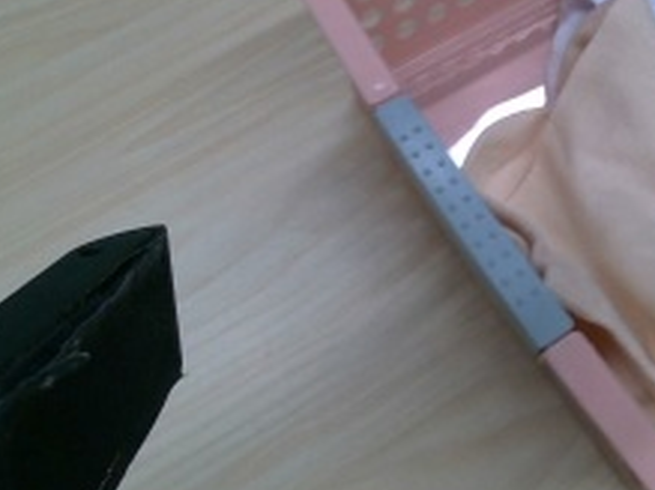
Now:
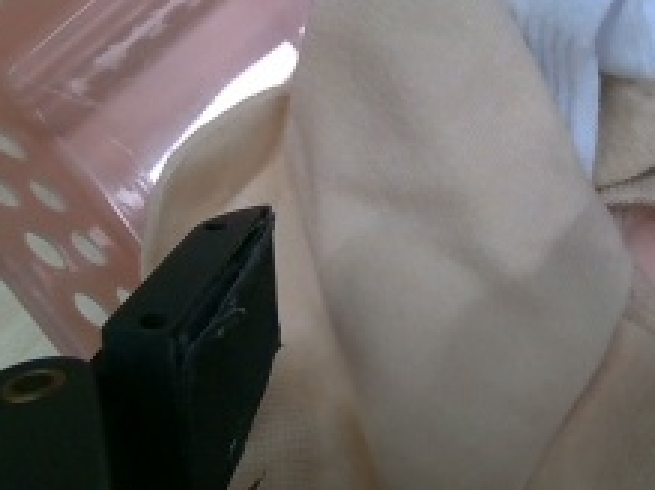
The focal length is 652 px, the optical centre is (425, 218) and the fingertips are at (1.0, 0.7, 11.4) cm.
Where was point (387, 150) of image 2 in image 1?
[617, 133]
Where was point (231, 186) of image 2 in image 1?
[504, 159]
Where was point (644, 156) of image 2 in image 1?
out of view
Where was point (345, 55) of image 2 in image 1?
[594, 86]
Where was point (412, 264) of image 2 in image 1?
[629, 190]
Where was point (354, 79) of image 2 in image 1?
[598, 98]
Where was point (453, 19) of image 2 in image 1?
out of view
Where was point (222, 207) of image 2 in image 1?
[497, 170]
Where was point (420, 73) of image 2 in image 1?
[641, 95]
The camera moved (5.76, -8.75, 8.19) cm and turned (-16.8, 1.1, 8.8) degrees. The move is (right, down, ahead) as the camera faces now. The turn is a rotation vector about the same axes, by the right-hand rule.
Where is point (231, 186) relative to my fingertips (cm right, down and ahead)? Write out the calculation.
In image 1: (504, 159)
Lens distortion: small
Without the rotation = (504, 159) rotated by (16.8, -1.1, -8.8) degrees = (471, -56)
Disparity in y = -56 - 186 = -242 px
Pixels from centre = -56 - 218 = -274 px
Depth = (focal length * move down - pixels from centre * move ahead) / disparity = (652 * (-8.75) - (-274) * 8.19) / (-242) = (-5705 - (-2244.06)) / (-242) = -3460.94 / (-242) = 14.3 cm
Right of the camera = (x - centre x) * depth / focal length = (231 - 425) * 14.3 / 652 = -4.3 cm
Down from the camera = (y - centre y) * depth / focal length = (186 - 218) * 14.3 / 652 = -0.7 cm
From the fingertips = (right, down, depth) - fingertips = (-4.3, -0.7, 14.3) - (1.0, 0.7, 11.4) = (-5.3, -1.4, 2.9) cm
Would closing now pinch that exact spot? no
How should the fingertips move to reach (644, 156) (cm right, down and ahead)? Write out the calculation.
In image 1: out of view, so can't triangulate
Depth by eye: about 13.7 cm
Right of the camera = (x - centre x) * depth / focal length = (644 - 425) * 13.7 / 652 = 4.6 cm
Down from the camera = (y - centre y) * depth / focal length = (156 - 218) * 13.7 / 652 = -1.3 cm
From the fingertips = (right, down, depth) - fingertips = (4.6, -1.3, 13.7) - (1.0, 0.7, 11.4) = (3.6, -2.0, 2.3) cm
Would closing now pinch that exact spot? no
